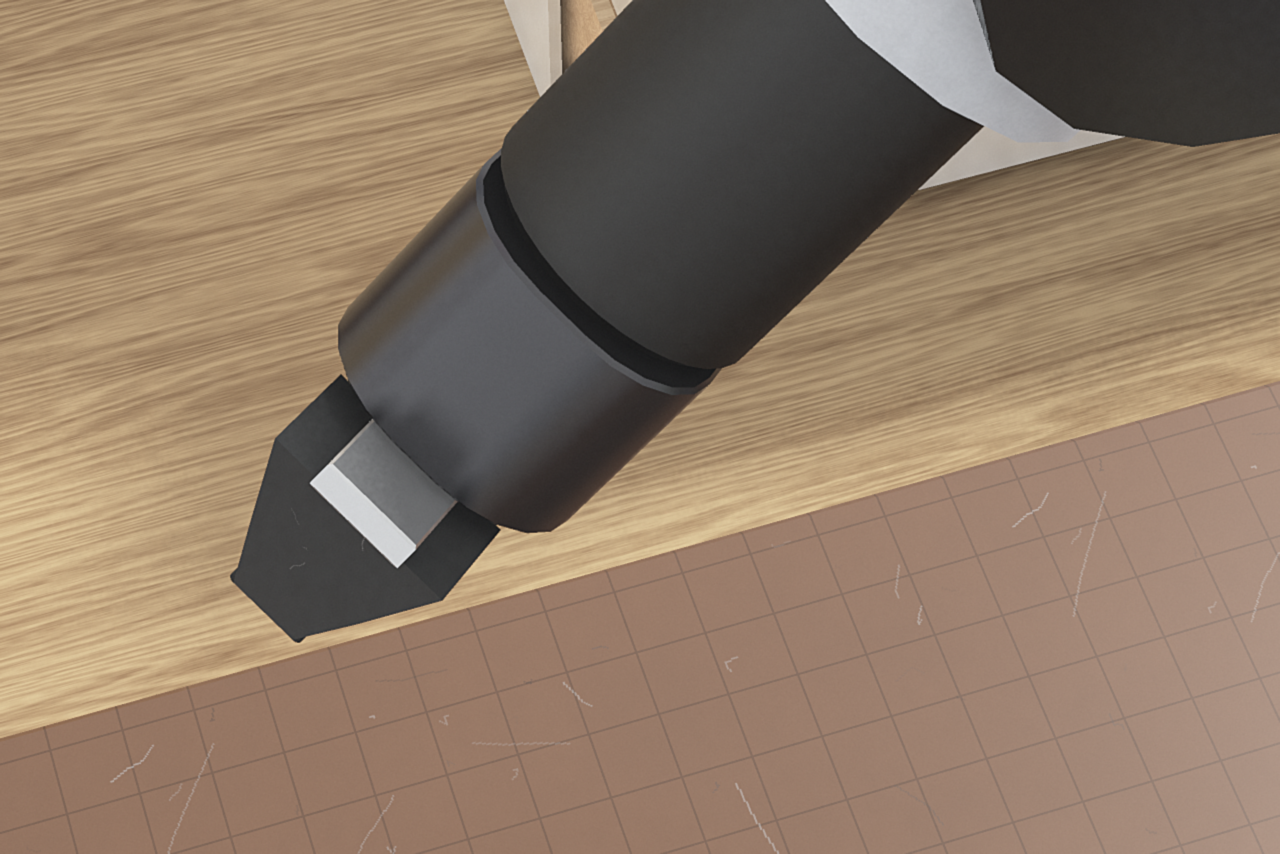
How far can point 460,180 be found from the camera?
68.96 inches

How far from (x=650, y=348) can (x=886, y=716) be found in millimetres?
241

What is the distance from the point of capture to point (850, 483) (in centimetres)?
165.9

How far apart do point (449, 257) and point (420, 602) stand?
0.06 meters

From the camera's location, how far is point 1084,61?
0.54 m

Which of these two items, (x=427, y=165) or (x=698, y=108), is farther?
(x=427, y=165)

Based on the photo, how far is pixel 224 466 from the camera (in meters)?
1.66

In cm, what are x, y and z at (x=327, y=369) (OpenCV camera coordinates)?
(-14.8, -2.7, 169.3)

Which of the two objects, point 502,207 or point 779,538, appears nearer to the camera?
point 502,207

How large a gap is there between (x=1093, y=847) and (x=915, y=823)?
4.0 centimetres

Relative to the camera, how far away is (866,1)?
0.55 m

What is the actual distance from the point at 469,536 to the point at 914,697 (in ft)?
0.74

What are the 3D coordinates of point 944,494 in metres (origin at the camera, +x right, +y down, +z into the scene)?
(0.073, 0.016, 0.853)

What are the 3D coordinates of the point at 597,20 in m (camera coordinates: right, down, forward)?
(-0.019, -0.186, 1.634)

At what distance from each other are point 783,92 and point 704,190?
0.02 m

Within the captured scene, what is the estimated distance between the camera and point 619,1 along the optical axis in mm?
1570

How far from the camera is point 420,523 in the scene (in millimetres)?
604

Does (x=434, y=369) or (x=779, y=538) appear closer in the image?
(x=434, y=369)

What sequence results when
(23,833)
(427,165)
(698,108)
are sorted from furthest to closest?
(427,165), (23,833), (698,108)

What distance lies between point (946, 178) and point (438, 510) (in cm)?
115.1

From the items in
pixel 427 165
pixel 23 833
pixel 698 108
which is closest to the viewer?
pixel 698 108

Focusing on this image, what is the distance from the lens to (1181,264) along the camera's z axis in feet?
5.66

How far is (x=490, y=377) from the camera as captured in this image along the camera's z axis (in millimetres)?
603
